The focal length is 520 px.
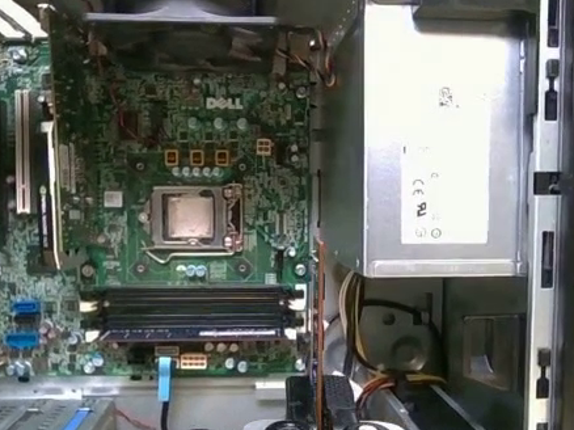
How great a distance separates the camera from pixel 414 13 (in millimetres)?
246

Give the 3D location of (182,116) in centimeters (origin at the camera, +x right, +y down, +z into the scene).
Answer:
(-7.7, -7.2, 38.2)

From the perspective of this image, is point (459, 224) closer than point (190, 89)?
Yes

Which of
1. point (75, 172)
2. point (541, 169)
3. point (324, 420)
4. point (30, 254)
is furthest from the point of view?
point (30, 254)

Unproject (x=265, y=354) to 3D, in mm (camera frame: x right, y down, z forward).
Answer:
(-17, 106, 388)

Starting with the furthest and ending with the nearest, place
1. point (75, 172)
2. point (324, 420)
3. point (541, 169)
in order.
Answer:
point (75, 172)
point (541, 169)
point (324, 420)

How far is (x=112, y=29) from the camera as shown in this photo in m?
0.251

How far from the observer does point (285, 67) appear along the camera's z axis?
36.3 centimetres

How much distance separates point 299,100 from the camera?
388 mm

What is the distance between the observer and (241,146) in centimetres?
38.5

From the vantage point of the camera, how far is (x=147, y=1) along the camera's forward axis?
0.791 feet

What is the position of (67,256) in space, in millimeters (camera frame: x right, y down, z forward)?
(-140, 26, 324)

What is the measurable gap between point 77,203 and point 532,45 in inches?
10.83

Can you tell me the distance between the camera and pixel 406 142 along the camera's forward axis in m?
0.250

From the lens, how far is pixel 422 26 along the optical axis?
0.818 feet

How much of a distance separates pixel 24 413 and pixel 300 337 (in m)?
0.205

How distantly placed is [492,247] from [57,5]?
27.7 centimetres

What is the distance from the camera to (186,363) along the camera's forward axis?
37.3cm

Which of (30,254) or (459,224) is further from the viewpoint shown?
(30,254)

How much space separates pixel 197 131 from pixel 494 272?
0.752ft

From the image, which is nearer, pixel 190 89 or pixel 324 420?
pixel 324 420

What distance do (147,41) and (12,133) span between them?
0.160 m

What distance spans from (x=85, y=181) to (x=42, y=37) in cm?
11.5
